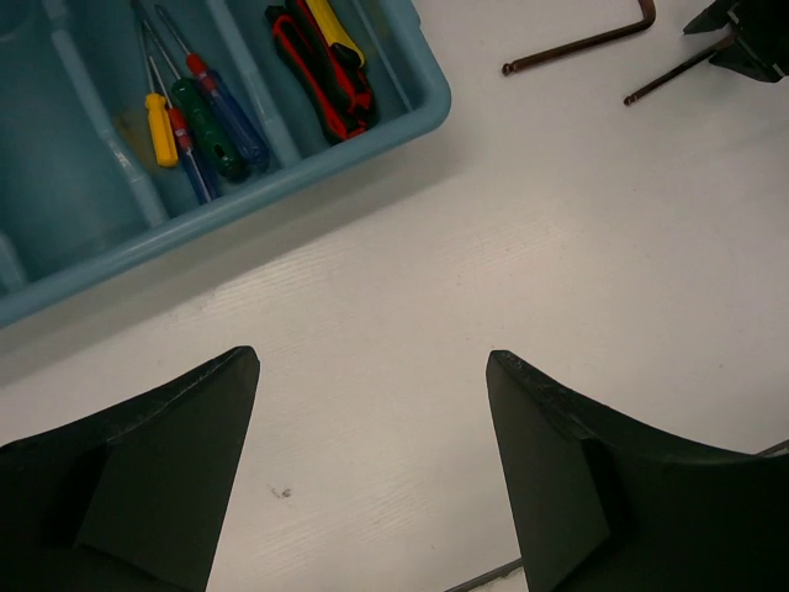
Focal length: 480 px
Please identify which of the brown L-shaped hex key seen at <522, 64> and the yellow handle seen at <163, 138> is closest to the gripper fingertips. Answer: The yellow handle
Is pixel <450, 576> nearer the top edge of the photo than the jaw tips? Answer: No
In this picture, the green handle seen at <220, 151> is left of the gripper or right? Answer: Left
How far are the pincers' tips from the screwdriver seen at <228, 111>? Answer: 0.352 m
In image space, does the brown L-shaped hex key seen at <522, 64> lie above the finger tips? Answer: Yes
